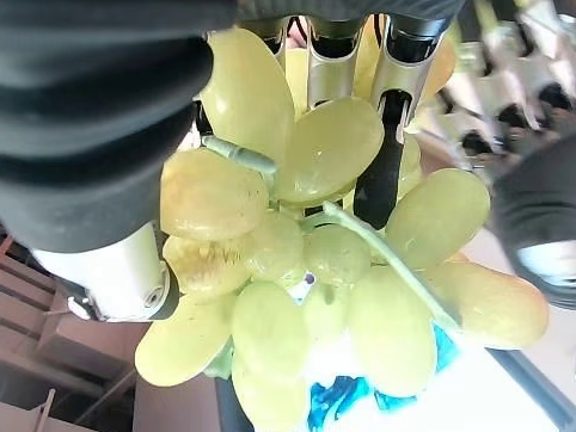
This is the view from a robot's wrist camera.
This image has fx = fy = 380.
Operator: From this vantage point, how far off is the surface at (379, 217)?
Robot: about 4.9 inches
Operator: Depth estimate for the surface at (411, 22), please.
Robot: about 3.7 inches
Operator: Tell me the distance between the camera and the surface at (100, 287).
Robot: about 3.2 inches
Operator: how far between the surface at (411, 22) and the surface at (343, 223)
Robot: about 2.3 inches
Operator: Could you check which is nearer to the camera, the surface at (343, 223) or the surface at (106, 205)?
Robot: the surface at (106, 205)
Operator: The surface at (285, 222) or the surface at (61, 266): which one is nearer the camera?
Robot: the surface at (61, 266)
